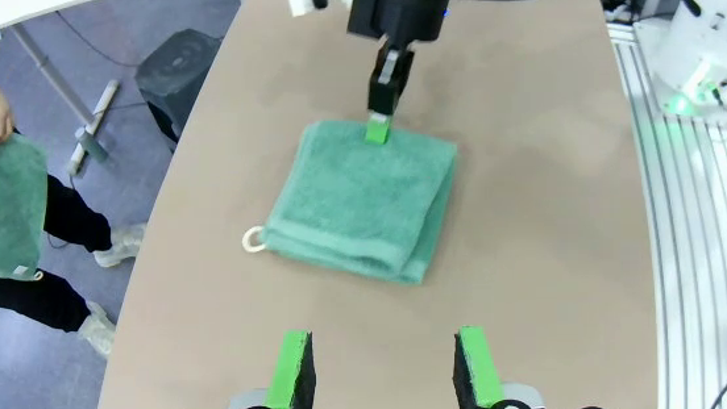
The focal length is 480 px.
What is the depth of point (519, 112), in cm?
56.6
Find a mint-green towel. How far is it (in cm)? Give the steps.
Position in the image: (360, 205)
Opposite edges: (289, 180), (443, 217)
Size in pixels = √((443 - 289)² + (217 - 180)²) = 158 px
Real size ≈ 17.3 cm
Distance from the camera = focal length × real size / size in pixels = 480 × 17.3 / 158 = 52.6 cm
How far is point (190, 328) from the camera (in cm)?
48.1
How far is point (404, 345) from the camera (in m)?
0.45
